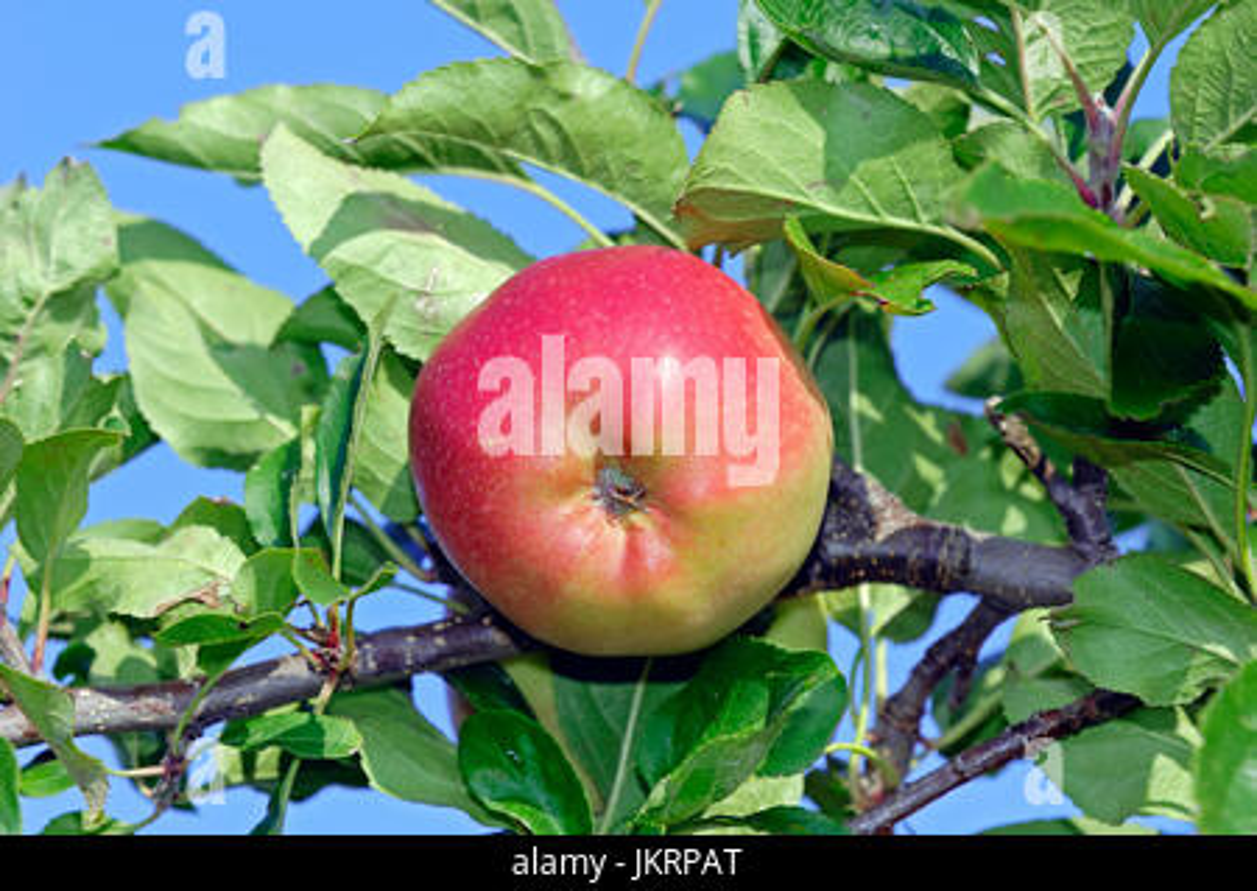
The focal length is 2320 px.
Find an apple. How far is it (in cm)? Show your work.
Position in the image: (624, 453)
Edge pixels: (434, 353), (808, 548)
Span in the image = √((808 - 434)² + (548 - 353)²) = 422 px
Physical span ≈ 7.6 cm
Distance from the camera = focal length · physical span / span in the image = 2320 · 7.6 / 422 = 41.8 cm
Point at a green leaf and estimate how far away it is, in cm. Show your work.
Position in the image: (543, 129)
Edge pixels: (392, 99), (685, 160)
Span in the image = √((685 - 392)² + (160 - 99)²) = 299 px
Physical span ≈ 5.8 cm
Distance from the camera = focal length · physical span / span in the image = 2320 · 5.8 / 299 = 45.0 cm
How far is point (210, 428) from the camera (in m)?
0.51
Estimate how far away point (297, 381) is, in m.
0.52
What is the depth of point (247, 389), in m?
0.52
